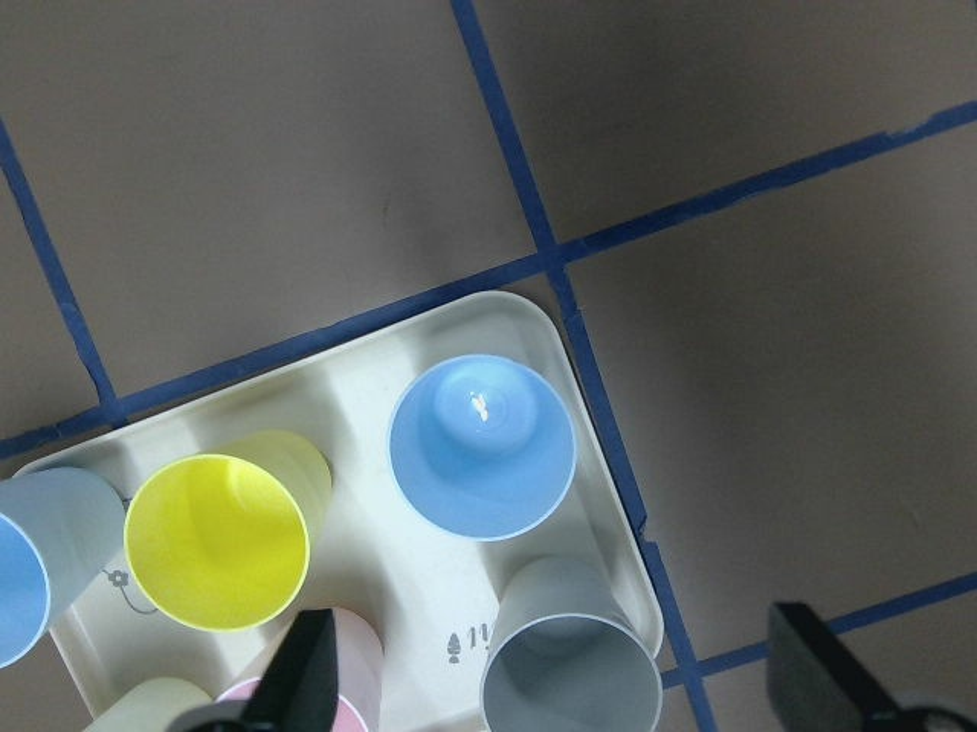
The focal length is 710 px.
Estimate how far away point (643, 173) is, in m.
0.341
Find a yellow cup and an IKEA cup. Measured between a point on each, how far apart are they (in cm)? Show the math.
Yellow cup: pixel (214, 529), depth ≈ 32.5 cm
IKEA cup: pixel (481, 446), depth ≈ 35.3 cm
Difference in the image plane ≈ 12.8 cm
Depth difference = 35.3 - 32.5 = 2.8 cm
Total distance = √(difference in the image plane² + depth difference²) = √(12.8² + 2.8²) = 13.1 cm
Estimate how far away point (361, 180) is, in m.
0.341
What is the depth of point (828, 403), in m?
0.359
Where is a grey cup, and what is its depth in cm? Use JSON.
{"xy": [568, 671], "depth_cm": 34.7}
